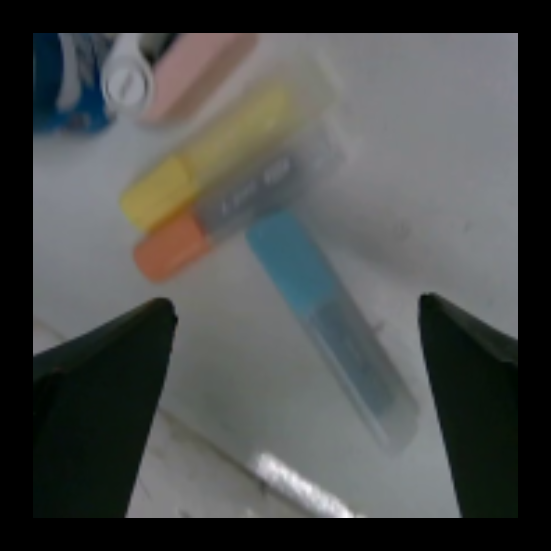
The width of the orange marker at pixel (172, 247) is 2.0 centimetres.
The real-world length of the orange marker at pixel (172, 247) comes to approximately 10.8 centimetres.
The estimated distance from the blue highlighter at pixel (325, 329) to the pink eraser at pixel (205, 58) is 12.0 centimetres.
